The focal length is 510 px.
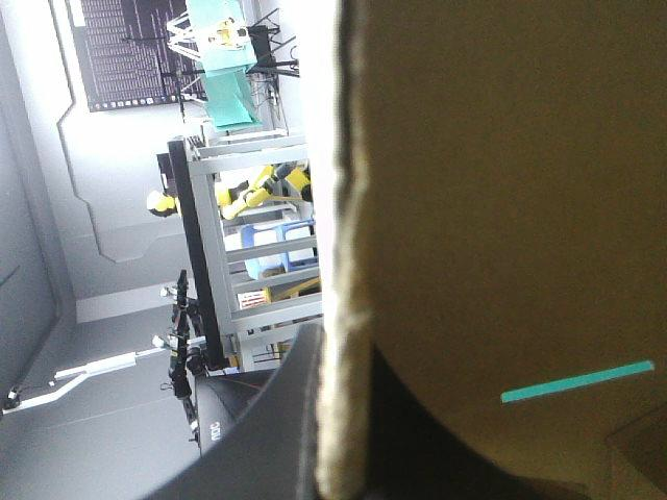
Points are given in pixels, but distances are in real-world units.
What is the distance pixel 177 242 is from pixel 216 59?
6.593ft

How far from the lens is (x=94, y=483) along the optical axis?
2985 millimetres

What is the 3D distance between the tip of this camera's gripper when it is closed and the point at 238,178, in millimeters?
3041

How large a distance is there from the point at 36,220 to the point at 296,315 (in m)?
3.38

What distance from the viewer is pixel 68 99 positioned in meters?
4.08

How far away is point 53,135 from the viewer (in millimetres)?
4132

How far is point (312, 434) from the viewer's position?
0.07 m

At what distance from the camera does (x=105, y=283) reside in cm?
449.2

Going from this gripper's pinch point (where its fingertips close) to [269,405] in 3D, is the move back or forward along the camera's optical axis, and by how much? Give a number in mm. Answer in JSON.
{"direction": "back", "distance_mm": 39}

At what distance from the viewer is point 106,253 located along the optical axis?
4424 mm

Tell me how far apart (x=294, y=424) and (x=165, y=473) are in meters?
3.42

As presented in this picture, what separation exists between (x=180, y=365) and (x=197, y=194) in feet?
1.89

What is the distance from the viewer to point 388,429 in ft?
0.24

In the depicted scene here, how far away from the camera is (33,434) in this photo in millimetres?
3319

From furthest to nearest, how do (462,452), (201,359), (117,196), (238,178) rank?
1. (117,196)
2. (238,178)
3. (201,359)
4. (462,452)

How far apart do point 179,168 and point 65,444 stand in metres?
2.67

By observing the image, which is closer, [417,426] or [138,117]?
[417,426]

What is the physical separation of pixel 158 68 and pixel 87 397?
8.343 ft

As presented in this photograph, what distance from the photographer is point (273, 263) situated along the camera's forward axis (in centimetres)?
324.3

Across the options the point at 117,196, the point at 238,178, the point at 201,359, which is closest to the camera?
the point at 201,359

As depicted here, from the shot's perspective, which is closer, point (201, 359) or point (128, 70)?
point (201, 359)

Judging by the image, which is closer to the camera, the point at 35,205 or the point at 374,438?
the point at 374,438

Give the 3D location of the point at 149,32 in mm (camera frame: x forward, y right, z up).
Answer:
(4109, -1419, 1517)

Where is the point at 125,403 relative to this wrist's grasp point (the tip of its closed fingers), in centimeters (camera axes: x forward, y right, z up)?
(341.5, -138.5, -119.1)

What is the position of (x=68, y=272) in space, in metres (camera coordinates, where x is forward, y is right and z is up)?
(4.410, -2.212, -0.409)

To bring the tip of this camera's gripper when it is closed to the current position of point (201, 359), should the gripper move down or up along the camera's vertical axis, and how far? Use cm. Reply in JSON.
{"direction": "down", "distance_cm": 40.2}

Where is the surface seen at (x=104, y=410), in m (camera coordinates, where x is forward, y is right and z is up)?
(3.483, -1.501, -1.252)
